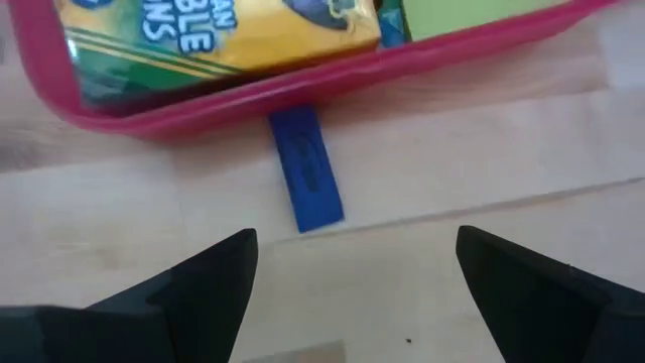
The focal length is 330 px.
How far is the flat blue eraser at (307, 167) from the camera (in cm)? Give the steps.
Physical size ≈ 1.9 cm
Endpoints: (284, 174), (329, 162)
Size in the image = √((329 − 284)² + (174 − 162)²) = 47 px
Depth = focal length × physical size ÷ size in the image = 330 × 1.9 ÷ 47 = 13.3 cm
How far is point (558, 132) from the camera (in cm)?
14.9
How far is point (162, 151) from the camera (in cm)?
13.0
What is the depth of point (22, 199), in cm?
12.3
